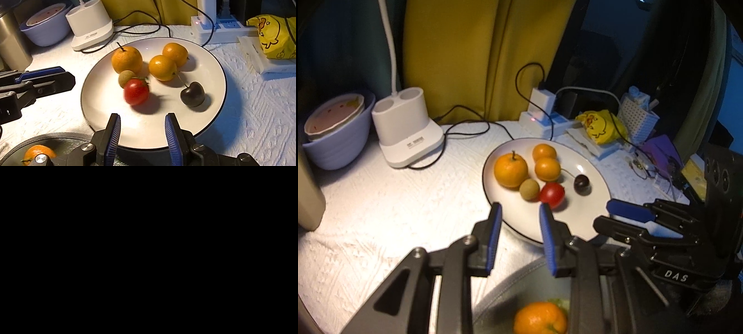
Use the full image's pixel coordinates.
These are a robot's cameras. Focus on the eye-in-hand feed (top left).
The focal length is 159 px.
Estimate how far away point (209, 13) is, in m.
0.245
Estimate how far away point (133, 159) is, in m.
0.145
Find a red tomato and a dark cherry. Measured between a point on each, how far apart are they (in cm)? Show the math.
Red tomato: pixel (136, 91), depth ≈ 17.0 cm
Dark cherry: pixel (192, 98), depth ≈ 16.2 cm
Offset in the image plane ≈ 6.0 cm
Depth offset = 17.0 - 16.2 = 0.8 cm
Total distance = √(offset in the image plane² + depth offset²) = √(6.0² + 0.8²) = 6.1 cm
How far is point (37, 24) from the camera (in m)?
0.293
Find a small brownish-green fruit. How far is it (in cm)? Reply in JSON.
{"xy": [124, 77], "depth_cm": 19.1}
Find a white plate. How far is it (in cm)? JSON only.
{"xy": [212, 111], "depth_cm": 14.8}
